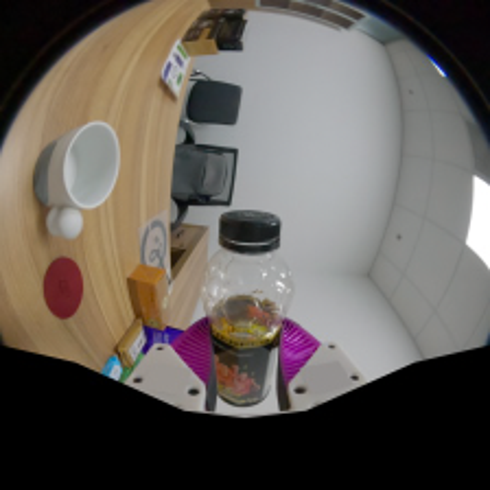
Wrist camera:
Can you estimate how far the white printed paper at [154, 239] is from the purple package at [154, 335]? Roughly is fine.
Around 27 cm.
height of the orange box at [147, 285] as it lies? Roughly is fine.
Around 8 cm.
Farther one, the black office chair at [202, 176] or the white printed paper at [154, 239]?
The black office chair.
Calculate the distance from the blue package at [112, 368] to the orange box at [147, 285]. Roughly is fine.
Around 21 cm.
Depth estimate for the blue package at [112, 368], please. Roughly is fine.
Around 24 cm.
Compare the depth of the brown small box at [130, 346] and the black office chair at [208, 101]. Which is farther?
The black office chair.
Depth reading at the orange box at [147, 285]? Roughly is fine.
Around 36 cm.
